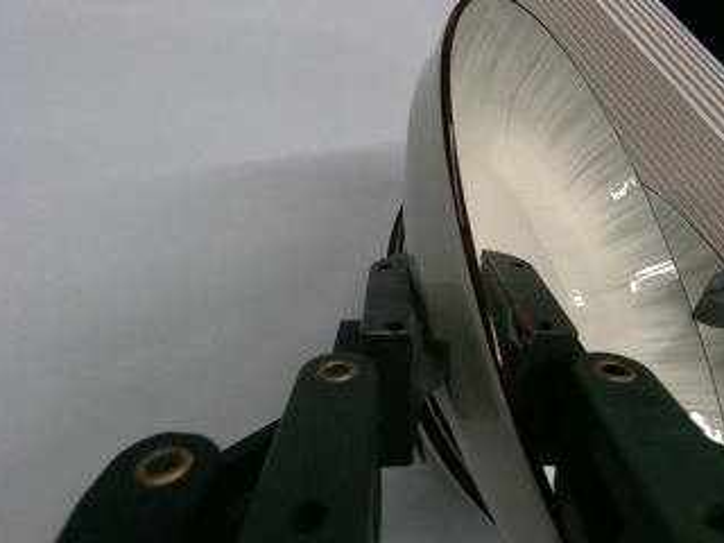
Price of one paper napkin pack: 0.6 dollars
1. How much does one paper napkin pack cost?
One paper napkin pack costs 0.6 dollars.
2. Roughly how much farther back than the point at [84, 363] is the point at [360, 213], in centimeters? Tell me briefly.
6.6 cm behind.
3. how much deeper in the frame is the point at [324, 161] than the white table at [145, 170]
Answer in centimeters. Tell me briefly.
3.3 cm.
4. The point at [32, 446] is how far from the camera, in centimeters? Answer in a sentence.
The camera is 13.5 cm from the point at [32, 446].
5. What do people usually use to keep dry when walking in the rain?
An umbrella or a raincoat
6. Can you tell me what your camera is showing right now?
My dark gripper fingers are on either side of the rim of a glossy cream dish with a brown edge, with a plain pale surface on the left and a striped beige area at the top right.
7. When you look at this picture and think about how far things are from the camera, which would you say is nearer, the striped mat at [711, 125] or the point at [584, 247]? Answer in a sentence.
The point at [584, 247] is the nearer one.
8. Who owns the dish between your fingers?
I can't tell from the photo.
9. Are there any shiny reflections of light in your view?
Yes, there are bright glints on the glossy cream dish on the right.
